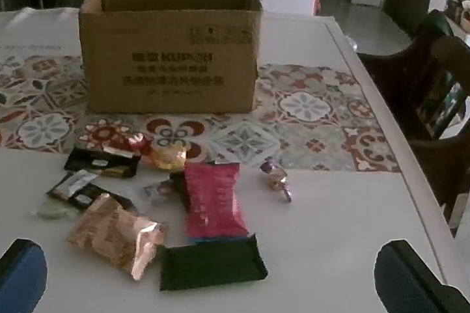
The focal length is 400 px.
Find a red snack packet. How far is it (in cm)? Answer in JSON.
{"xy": [213, 213], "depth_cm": 36.5}
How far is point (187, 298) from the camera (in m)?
0.32
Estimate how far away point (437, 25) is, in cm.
74.9
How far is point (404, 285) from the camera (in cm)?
8.7
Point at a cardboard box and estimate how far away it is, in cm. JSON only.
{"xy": [159, 46], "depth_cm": 49.0}
